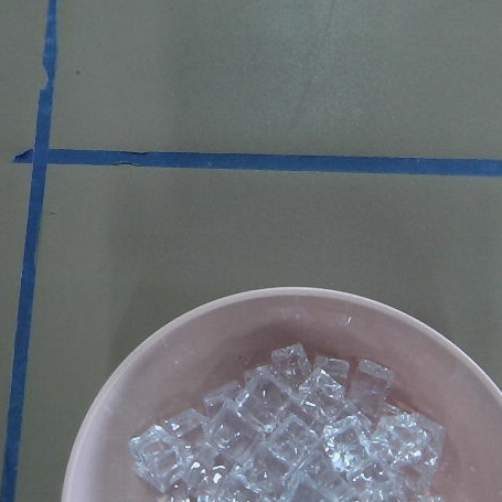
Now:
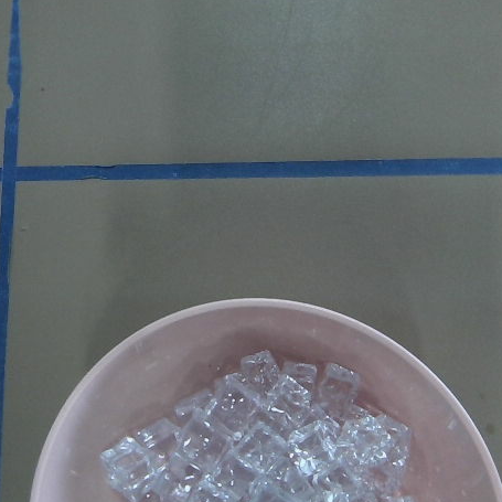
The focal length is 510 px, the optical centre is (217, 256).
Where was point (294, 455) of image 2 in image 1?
[328, 449]
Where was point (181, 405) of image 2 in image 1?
[209, 396]
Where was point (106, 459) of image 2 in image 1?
[134, 446]
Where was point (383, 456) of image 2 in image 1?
[417, 454]
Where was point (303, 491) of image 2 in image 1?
[337, 486]
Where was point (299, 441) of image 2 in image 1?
[333, 436]
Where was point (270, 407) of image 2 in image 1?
[304, 401]
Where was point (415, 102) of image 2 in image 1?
[455, 101]
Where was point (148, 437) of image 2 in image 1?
[175, 426]
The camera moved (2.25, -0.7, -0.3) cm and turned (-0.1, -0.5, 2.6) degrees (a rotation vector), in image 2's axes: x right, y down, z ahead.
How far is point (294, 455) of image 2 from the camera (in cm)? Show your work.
Same point in image 1: (328, 449)
Lens distortion: small
Corrected for the turn = (328, 449) rotated by (0.1, 0.5, -2.6) degrees = (341, 443)
Disparity in x = 341 − 294 = 47 px
Pixels from centre = 341 − 217 = 124 px
Depth = (focal length × move right − pixels from centre × move ahead) ÷ disparity = (510 × 2.25 − 124 × (-0.3)) ÷ 47 = (1147.5 − (-37.2)) ÷ 47 = 1184.7 ÷ 47 = 25.2 cm
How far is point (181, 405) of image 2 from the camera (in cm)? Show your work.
Same point in image 1: (209, 396)
Lens distortion: small
Corrected for the turn = (209, 396) rotated by (0.1, 0.5, -2.6) degrees = (220, 395)
Disparity in x = 220 − 181 = 39 px
Pixels from centre = 220 − 217 = 3 px
Depth = (focal length × move right − pixels from centre × move ahead) ÷ disparity = (510 × 2.25 − 3 × (-0.3)) ÷ 39 = (1147.5 − (-0.9)) ÷ 39 = 1148.4 ÷ 39 = 29.4 cm
